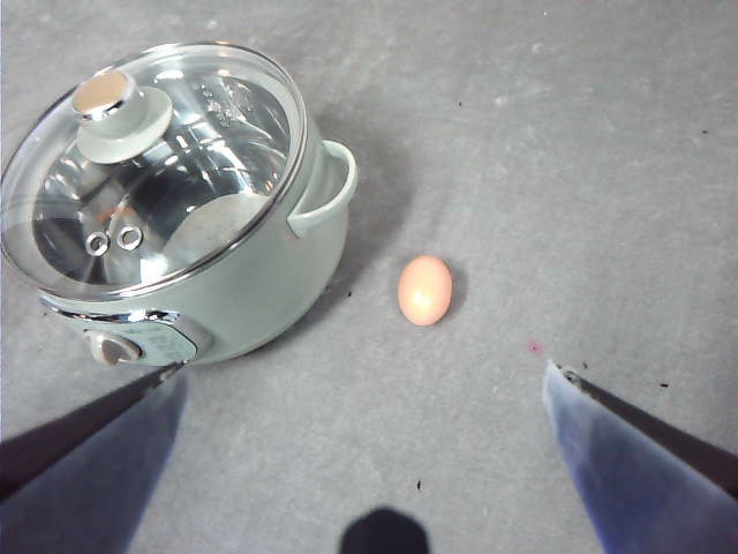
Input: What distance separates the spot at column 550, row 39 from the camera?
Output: 548 millimeters
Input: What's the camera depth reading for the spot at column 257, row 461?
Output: 391 millimeters
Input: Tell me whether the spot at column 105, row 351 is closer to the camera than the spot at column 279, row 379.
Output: yes
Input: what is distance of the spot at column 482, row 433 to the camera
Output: 371 millimeters
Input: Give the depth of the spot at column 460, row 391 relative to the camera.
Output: 389 millimeters
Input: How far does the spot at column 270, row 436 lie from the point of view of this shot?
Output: 399 millimeters
